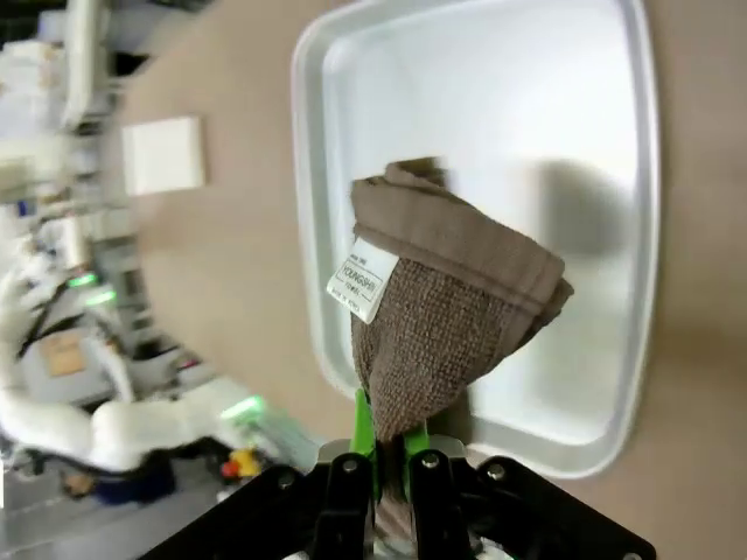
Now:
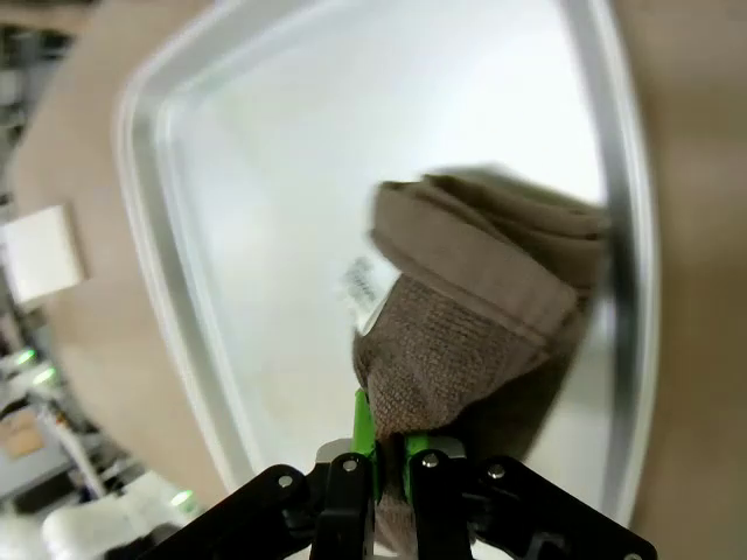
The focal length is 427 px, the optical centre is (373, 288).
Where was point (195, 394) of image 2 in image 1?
[312, 270]
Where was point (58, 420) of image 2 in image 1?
[107, 343]
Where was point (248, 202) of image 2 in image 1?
[397, 120]
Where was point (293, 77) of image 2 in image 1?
[449, 39]
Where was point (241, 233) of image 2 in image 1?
[386, 143]
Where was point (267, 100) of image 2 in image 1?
[426, 52]
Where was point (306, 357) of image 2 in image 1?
hidden
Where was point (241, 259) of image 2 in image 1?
[381, 162]
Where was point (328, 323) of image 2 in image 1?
hidden
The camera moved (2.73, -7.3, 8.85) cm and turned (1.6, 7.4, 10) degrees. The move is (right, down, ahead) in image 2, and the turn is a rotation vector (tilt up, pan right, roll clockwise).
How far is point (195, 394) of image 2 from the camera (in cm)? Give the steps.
Same point in image 1: (312, 270)
Lens distortion: too large to triangulate
Estimated depth ≈ 30.2 cm
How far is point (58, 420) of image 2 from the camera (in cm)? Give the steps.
Same point in image 1: (107, 343)
Lens distortion: too large to triangulate
Estimated depth ≈ 188.5 cm
